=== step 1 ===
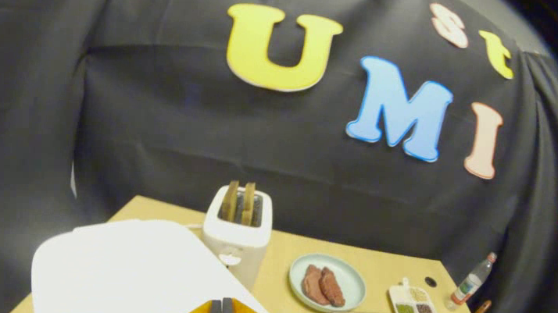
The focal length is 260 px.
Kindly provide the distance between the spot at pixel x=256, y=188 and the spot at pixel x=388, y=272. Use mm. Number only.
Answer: 546
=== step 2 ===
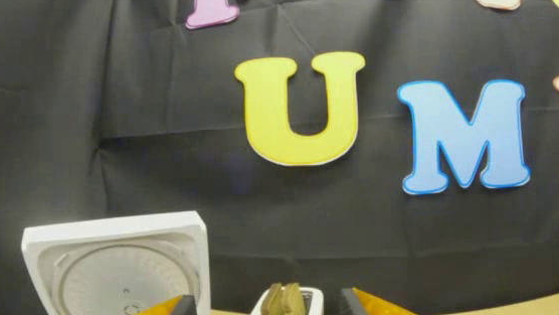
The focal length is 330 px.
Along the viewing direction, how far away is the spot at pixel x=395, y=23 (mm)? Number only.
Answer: 771
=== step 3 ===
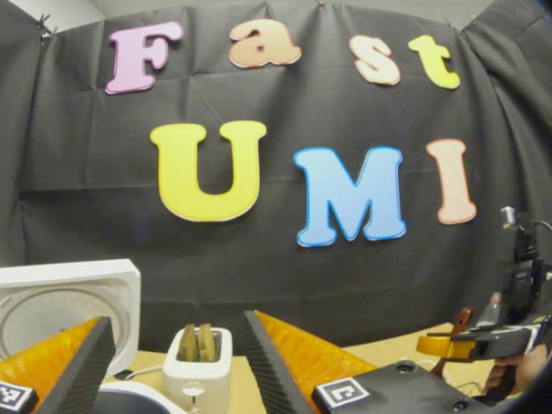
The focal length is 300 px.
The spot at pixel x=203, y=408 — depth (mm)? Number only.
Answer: 449
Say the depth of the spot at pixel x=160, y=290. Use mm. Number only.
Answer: 803
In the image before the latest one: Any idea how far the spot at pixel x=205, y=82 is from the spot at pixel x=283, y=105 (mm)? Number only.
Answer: 253
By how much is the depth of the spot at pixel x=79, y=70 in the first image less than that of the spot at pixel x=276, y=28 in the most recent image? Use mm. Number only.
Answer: 252
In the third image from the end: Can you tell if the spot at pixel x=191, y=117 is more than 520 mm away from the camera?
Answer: Yes.
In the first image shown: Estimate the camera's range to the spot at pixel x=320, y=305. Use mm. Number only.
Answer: 464
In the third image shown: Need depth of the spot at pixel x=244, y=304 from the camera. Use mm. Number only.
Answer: 837
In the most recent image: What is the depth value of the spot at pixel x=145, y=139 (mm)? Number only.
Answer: 821
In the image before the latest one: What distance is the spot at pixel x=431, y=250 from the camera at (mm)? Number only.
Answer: 745
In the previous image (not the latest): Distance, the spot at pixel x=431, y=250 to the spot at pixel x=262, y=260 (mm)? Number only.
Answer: 465
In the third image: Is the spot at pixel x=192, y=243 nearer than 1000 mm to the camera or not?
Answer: Yes.
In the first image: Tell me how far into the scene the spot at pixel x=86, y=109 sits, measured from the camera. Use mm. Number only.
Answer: 695
